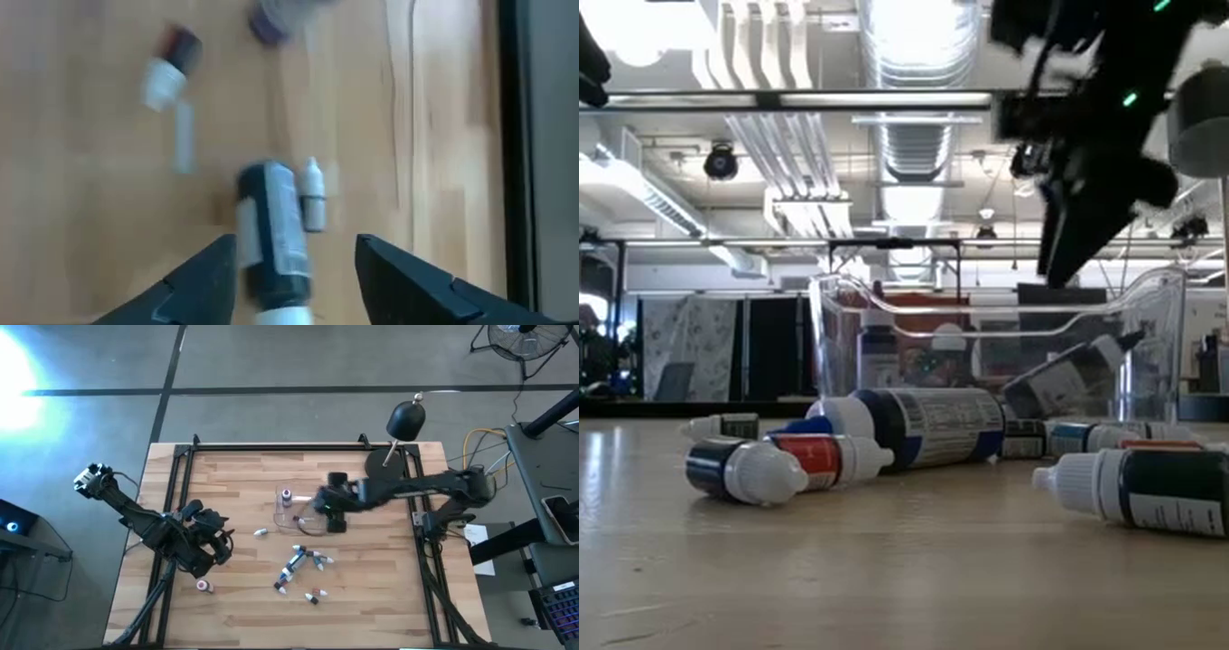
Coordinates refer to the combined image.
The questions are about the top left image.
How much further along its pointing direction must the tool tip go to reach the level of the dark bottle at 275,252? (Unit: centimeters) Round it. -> Roughly 6cm
